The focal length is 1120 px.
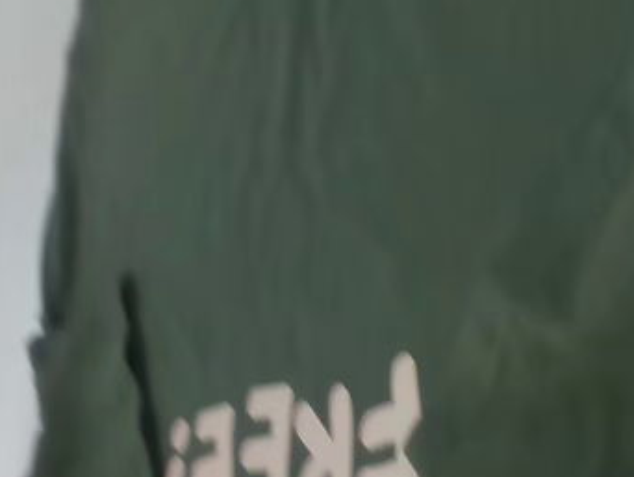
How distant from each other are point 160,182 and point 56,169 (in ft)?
0.455

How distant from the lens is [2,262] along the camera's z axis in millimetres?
781

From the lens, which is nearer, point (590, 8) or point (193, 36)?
point (590, 8)

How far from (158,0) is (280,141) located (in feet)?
0.640

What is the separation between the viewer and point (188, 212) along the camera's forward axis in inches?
21.53

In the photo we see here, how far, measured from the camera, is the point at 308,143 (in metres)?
0.467

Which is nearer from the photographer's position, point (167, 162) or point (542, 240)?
point (542, 240)

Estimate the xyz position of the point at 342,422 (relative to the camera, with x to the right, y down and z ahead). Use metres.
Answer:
(0.009, 0.066, 0.399)

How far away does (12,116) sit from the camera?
840 mm

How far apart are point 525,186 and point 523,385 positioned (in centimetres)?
6.3

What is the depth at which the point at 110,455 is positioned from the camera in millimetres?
554

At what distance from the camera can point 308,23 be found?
491 millimetres

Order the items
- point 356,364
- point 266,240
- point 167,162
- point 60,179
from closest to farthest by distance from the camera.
point 356,364
point 266,240
point 167,162
point 60,179

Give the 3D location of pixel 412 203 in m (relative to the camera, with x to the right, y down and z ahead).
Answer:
(0.034, -0.012, 0.396)

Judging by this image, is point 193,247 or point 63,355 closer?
point 193,247

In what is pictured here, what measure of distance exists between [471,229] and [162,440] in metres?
0.215

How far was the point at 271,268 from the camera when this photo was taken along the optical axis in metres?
0.467

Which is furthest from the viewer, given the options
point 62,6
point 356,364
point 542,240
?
point 62,6

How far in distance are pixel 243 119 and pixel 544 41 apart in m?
0.195

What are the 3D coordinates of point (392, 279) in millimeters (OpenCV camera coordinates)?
(27, 14, 395)

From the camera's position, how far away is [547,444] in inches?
12.20

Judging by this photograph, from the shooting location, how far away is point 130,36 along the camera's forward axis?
666mm

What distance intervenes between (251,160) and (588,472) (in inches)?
10.03
